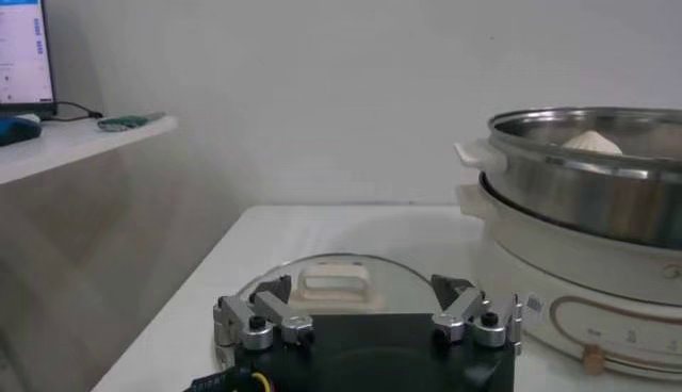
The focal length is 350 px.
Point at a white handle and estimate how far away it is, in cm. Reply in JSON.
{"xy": [482, 157], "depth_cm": 38.1}
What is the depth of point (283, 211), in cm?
74.9
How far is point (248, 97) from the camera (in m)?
0.711
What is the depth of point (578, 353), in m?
0.345
